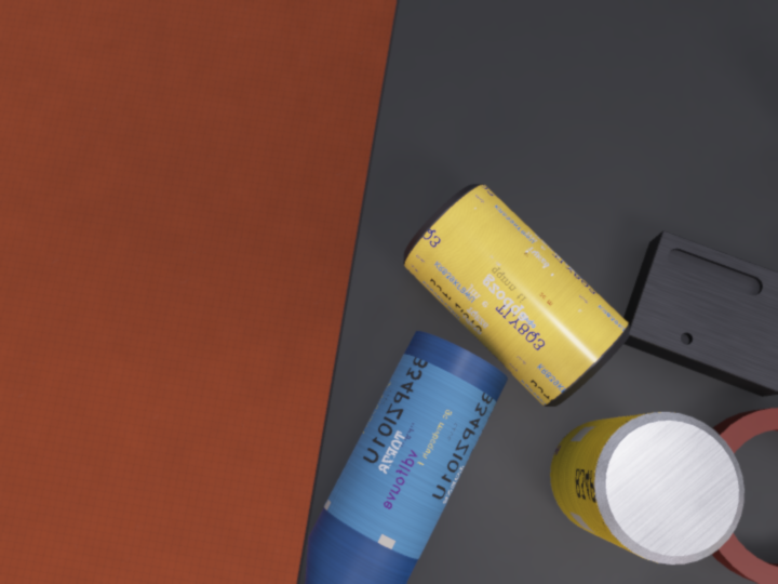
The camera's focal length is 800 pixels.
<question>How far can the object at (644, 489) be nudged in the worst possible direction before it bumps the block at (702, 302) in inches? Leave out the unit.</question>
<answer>1.8</answer>
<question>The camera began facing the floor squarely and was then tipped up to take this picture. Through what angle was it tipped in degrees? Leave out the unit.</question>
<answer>11</answer>
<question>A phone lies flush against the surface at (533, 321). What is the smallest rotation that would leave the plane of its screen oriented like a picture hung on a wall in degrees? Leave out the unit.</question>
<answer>72</answer>
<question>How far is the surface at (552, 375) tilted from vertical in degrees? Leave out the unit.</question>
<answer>47</answer>
